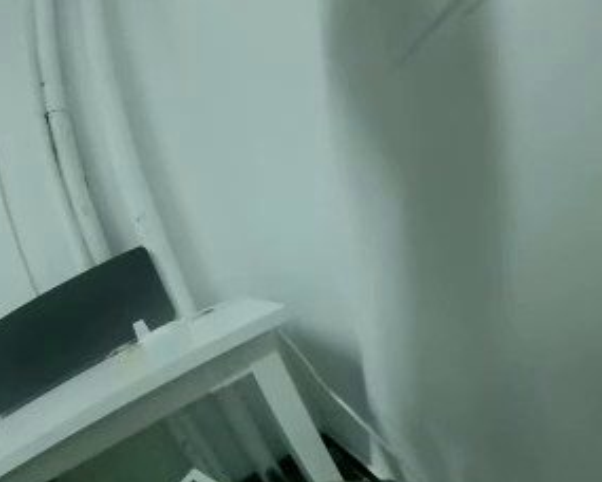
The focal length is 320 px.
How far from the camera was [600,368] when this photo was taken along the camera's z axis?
179 millimetres

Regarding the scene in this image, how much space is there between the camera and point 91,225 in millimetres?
978

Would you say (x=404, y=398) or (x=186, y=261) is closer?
(x=404, y=398)

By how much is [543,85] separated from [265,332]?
1.469 ft

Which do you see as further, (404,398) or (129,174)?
(129,174)

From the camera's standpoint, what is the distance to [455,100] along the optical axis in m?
0.258

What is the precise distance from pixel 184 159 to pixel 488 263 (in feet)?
3.668

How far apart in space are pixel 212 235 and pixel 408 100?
3.219 feet

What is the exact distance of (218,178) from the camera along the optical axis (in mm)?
1007

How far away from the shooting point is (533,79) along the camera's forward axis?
0.623 feet

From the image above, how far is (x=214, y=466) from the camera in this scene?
945 mm

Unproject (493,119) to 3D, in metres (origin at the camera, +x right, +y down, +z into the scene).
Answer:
(0.146, -0.105, 0.229)

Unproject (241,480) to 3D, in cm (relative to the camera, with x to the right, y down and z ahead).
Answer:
(-27.2, 88.4, 101.9)

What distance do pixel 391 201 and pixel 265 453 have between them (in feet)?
3.435

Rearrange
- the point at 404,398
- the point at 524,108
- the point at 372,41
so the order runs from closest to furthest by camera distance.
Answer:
the point at 524,108, the point at 372,41, the point at 404,398

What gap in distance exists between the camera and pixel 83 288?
34.90 inches

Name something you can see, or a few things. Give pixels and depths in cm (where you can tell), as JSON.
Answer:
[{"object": "white table", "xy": [119, 392], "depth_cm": 39.2}, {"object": "dark panel", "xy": [58, 335]}]

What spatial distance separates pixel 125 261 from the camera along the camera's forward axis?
93.3 centimetres
